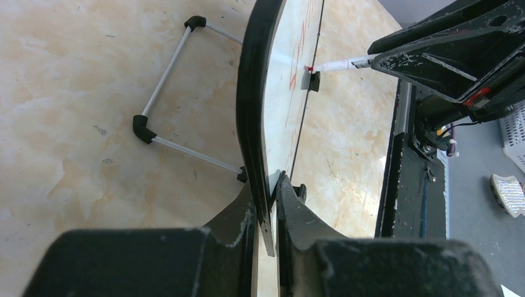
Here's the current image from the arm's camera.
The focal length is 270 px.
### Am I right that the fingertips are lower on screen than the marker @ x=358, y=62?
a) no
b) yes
b

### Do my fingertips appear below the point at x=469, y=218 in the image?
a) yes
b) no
b

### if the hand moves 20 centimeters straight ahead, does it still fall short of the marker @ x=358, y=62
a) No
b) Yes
a

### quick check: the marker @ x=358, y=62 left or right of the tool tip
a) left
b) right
b

